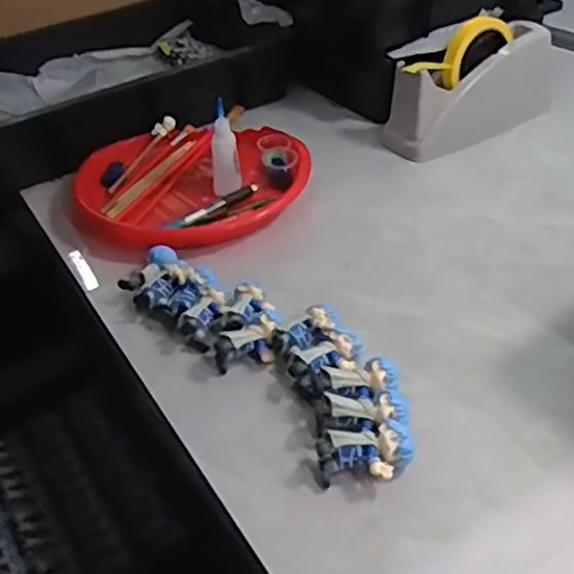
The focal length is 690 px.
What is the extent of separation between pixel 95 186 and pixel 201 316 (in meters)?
0.279

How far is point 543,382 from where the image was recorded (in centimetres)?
52.4

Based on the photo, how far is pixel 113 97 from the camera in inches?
30.85

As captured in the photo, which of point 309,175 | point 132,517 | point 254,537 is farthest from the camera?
point 132,517

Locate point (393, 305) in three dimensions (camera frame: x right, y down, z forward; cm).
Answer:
(8.9, 1.4, 59.6)

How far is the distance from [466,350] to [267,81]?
1.690 ft

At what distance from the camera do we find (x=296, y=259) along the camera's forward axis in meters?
0.647

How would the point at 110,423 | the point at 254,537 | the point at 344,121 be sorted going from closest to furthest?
the point at 254,537, the point at 344,121, the point at 110,423

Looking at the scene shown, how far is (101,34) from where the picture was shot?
1.007 metres

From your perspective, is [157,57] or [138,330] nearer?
[138,330]

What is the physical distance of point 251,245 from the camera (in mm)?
671

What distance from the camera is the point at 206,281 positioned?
60.5 cm

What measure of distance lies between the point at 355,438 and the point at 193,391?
0.463 feet

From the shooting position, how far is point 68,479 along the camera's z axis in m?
1.049

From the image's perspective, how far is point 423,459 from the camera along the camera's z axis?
475 mm

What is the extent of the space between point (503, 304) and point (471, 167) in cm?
21.4

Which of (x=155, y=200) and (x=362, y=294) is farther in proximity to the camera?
(x=155, y=200)

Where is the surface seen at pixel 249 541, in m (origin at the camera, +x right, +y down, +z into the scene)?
(-0.023, 0.149, 0.426)

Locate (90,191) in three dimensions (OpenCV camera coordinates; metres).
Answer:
(-0.218, -0.106, 0.752)

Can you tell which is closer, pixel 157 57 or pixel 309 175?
pixel 309 175

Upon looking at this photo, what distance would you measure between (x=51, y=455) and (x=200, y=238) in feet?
1.901

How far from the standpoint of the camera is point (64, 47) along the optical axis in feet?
3.262

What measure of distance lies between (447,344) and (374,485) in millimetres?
142
